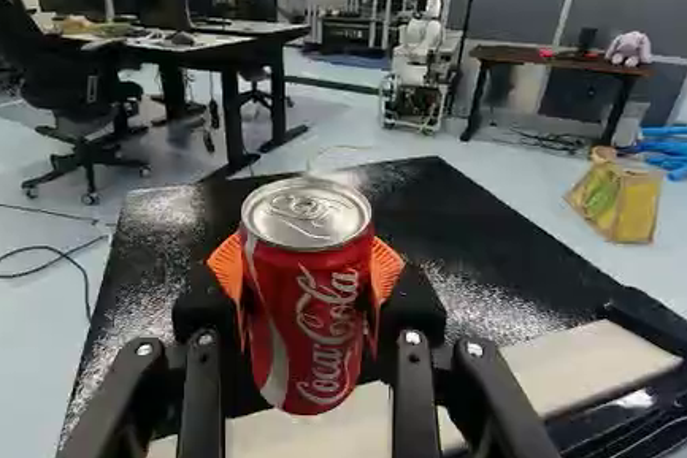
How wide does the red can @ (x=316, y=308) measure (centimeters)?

Maybe 4.4 cm.

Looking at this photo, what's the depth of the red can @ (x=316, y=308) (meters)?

It's roughly 0.154 m from the lens.

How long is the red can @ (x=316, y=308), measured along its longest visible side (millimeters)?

About 114 mm.

